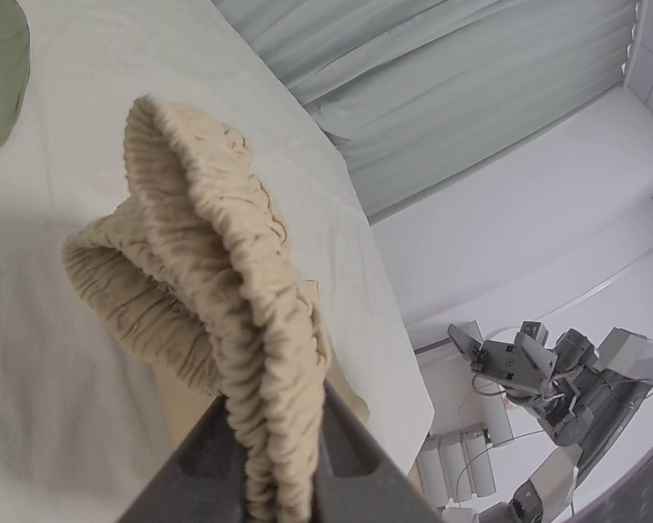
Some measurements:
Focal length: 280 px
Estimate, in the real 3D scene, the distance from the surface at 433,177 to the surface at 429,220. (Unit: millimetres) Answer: 333 mm
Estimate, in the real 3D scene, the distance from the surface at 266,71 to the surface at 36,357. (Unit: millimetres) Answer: 1144 mm
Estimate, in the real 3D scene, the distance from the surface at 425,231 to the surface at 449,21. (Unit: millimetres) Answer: 1479 mm
